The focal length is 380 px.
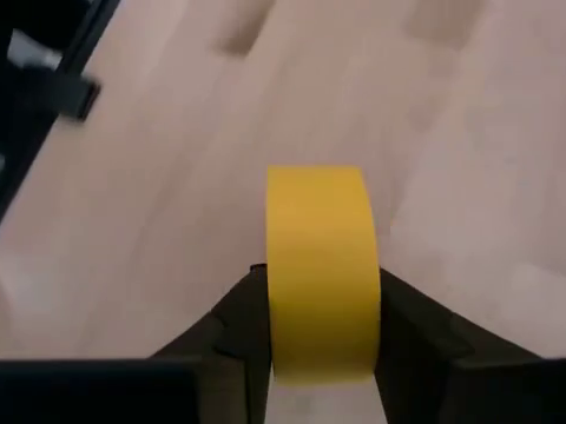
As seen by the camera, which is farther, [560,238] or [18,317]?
[18,317]

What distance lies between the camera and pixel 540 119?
0.15 metres

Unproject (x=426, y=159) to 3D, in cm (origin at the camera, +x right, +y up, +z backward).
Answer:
(5.9, 2.1, -15.6)

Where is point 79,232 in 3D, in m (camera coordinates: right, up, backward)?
(-0.101, -0.010, -0.188)

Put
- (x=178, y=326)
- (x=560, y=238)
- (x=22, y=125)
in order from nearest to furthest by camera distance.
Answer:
(x=560, y=238) < (x=178, y=326) < (x=22, y=125)

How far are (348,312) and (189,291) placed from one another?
0.334 ft

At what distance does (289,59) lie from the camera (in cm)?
18.2

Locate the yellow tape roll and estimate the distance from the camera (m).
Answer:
[321, 270], 0.085 m

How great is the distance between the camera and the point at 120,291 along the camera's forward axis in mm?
175

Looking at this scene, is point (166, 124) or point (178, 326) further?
point (166, 124)

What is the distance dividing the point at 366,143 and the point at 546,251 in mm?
79

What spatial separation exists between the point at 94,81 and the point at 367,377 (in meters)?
0.20

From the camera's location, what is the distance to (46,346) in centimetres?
17.8

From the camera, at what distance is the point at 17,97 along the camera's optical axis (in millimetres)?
214

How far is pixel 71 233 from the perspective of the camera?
189 millimetres

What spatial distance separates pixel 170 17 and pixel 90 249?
0.13 metres

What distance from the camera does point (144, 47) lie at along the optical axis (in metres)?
0.20

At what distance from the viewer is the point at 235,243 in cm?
16.7
